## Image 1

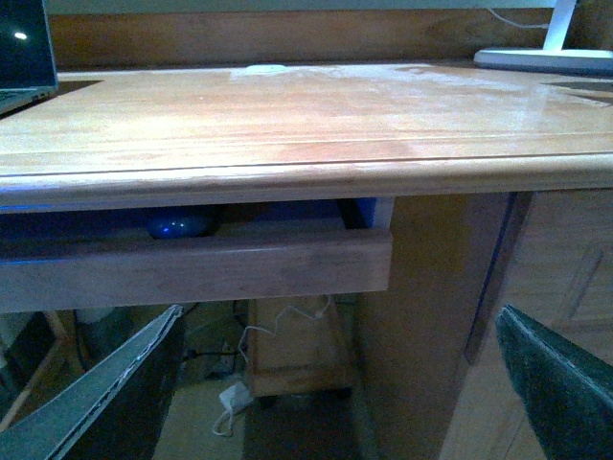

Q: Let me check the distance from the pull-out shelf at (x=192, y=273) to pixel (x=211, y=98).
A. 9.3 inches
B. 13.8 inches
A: A.
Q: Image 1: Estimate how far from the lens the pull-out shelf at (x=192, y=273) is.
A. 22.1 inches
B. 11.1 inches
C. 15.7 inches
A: B.
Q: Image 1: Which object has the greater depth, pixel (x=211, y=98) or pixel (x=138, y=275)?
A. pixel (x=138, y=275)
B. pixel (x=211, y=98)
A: B.
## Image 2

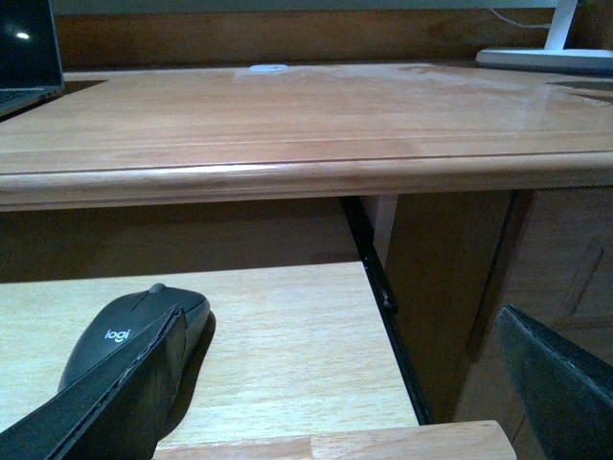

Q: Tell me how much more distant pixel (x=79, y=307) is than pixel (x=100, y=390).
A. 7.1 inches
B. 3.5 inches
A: A.
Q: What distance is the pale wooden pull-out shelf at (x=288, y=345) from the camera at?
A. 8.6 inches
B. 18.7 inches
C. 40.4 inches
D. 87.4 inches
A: A.
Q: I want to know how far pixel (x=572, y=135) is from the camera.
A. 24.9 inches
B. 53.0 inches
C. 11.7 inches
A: C.
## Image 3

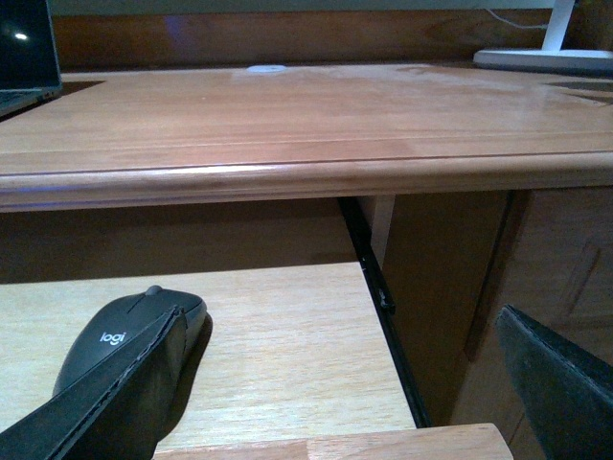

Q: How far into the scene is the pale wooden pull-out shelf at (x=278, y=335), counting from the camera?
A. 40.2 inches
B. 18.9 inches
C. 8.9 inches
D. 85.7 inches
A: C.
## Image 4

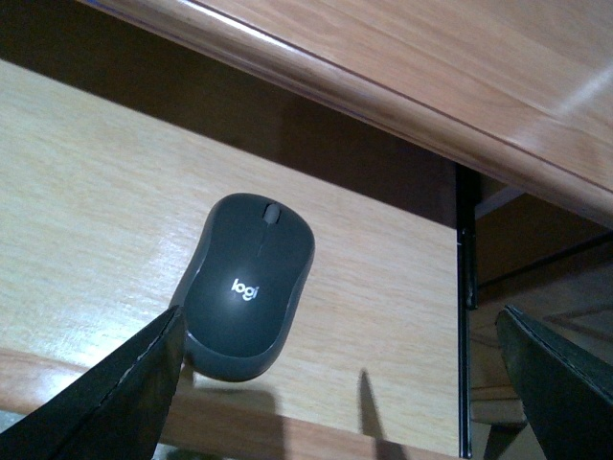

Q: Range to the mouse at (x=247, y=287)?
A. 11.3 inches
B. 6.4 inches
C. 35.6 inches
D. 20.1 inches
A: B.
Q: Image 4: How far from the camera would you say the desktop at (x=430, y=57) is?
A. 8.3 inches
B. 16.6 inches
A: A.
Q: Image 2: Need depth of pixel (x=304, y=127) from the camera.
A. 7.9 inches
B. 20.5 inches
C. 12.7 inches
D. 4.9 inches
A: C.
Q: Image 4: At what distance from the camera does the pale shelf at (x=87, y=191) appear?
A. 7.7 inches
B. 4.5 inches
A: A.
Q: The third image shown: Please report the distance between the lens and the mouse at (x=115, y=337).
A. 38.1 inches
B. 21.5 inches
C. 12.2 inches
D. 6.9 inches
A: D.
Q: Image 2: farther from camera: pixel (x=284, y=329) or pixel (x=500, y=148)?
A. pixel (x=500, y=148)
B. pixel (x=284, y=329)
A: A.
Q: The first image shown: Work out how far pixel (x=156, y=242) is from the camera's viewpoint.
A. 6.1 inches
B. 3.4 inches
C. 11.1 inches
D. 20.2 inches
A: C.
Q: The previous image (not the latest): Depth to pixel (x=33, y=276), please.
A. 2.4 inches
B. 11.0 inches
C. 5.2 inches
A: B.
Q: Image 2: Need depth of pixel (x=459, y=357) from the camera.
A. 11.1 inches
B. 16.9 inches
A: B.
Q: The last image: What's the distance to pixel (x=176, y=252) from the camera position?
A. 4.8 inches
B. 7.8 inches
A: B.
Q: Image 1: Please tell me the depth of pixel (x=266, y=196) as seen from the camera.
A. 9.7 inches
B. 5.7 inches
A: A.
